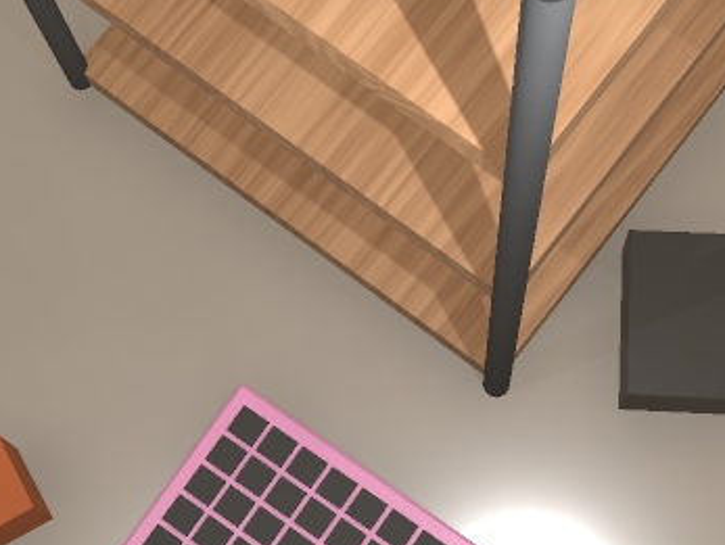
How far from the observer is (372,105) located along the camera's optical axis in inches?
29.61

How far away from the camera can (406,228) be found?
0.74m

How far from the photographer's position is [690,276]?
2.828 feet

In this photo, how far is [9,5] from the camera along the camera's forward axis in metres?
0.96

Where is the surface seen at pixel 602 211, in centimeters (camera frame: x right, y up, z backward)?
(12.7, 3.2, -89.4)

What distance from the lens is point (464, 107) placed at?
1.918 feet

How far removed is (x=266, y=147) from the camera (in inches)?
35.98

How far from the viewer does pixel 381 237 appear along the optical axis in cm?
89.6

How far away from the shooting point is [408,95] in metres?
0.59

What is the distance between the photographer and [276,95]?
75.6cm
